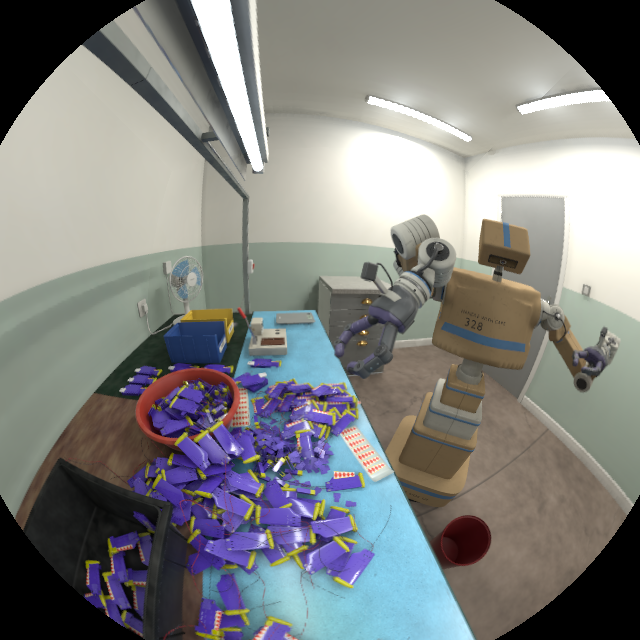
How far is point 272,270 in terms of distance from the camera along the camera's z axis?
80.80 inches

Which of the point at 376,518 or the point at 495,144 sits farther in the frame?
the point at 495,144

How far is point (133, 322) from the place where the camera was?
2.747 ft

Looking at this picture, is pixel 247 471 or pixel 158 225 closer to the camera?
pixel 247 471

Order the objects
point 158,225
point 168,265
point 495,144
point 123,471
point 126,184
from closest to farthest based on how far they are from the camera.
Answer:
point 123,471 < point 126,184 < point 158,225 < point 168,265 < point 495,144

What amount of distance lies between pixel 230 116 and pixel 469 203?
114.98 inches

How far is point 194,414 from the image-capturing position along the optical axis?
43.8 centimetres

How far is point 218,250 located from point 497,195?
3.02m

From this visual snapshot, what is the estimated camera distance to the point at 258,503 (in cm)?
31.5

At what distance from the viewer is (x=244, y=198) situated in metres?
1.10

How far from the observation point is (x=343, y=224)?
2006 millimetres

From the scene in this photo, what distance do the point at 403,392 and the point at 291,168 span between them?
7.612ft

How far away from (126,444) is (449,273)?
843 millimetres

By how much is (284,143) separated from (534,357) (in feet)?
10.32

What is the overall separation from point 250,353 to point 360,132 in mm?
2325

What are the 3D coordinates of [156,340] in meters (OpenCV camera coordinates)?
(-0.857, 0.107, 0.928)

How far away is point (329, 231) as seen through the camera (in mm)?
2010

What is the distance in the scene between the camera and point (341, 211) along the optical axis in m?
1.96

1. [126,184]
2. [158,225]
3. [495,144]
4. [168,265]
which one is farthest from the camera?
[495,144]

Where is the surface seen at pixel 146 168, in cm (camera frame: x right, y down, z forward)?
(-95.5, -83.4, 73.0)

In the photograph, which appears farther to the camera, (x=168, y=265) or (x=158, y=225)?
(x=168, y=265)

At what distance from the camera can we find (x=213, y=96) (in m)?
0.16

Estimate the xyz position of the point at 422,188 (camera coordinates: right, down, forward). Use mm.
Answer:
(1149, -1474, 1971)
